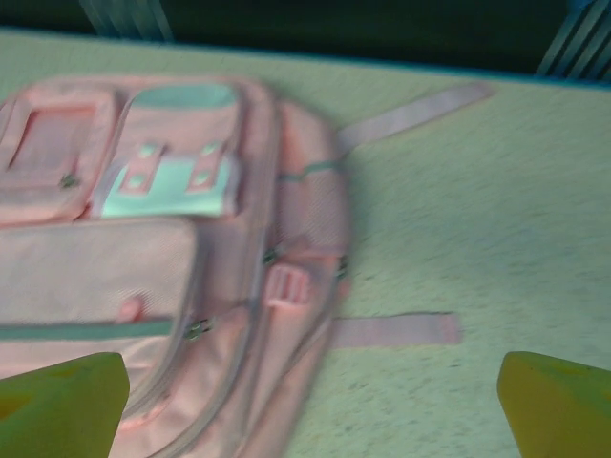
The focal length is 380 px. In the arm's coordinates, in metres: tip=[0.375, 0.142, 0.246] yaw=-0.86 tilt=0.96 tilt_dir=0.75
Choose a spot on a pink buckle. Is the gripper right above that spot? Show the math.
Pink buckle: at (287, 286)
Spot straight below the gripper: (330, 415)
Gap right in the image ≈ -0.028 m
Gap up in the image ≈ 0.087 m
Image right, in the arm's axes = (cos(yaw), sin(yaw)) = (cos(-0.86), sin(-0.86)) = (0.652, -0.758)
Image up, in the arm's axes = (-sin(yaw), cos(yaw)) = (0.758, 0.652)
Move = gap right × image right + gap up × image up = -0.028 × (0.652, -0.758) + 0.087 × (0.758, 0.652) = (0.048, 0.078) m
Goal = tip + move = (0.375, 0.142) + (0.048, 0.078) = (0.423, 0.220) m
Length of the move = √(0.048² + 0.078²) = 0.092 m
Lined up (within 0.02 m)? 0.092 ≥ 0.02, so no
